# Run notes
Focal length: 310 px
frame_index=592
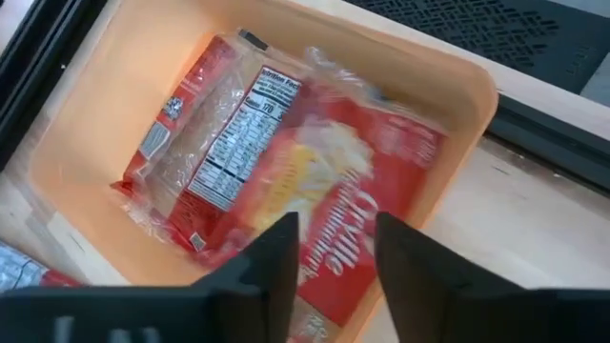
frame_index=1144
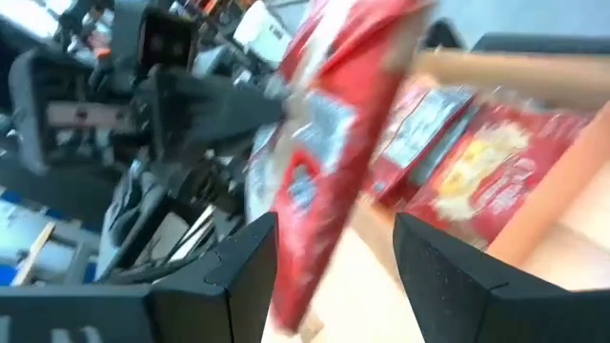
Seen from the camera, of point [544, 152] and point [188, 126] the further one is point [544, 152].
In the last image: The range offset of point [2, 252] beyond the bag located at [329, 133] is 2564 millimeters.
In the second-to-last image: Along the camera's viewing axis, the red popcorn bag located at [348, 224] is 193 millimeters out.
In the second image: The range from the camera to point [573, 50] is 610 millimeters.
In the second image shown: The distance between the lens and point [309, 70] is 161 millimeters.
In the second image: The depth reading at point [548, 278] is 238 millimeters.
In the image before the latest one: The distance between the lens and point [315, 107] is 223 millimeters.
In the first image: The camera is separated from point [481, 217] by 197 millimeters.
